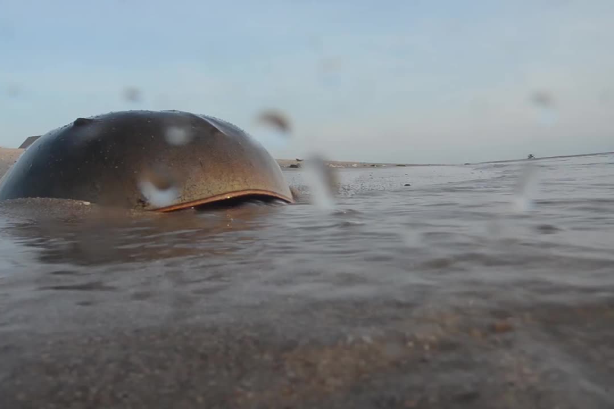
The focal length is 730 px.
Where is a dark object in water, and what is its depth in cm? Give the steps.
Position in the image: (145, 163)
Opposite edges: (0, 178), (276, 161)
Apparent span = √((276 - 0)² + (178 - 161)²) = 277 px
Physical span ≈ 23.0 cm
Depth = focal length × physical span / apparent span = 730 × 23.0 / 277 = 60.6 cm
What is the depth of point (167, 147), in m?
0.598
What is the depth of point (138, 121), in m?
0.620
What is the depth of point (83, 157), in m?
0.599
